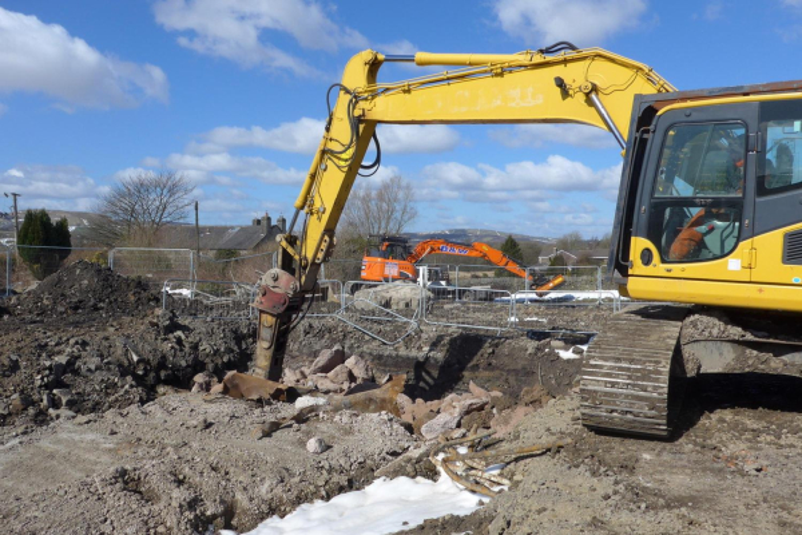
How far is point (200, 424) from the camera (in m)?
7.379
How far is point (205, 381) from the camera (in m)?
9.812
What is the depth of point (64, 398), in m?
8.312
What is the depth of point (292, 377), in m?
10.375
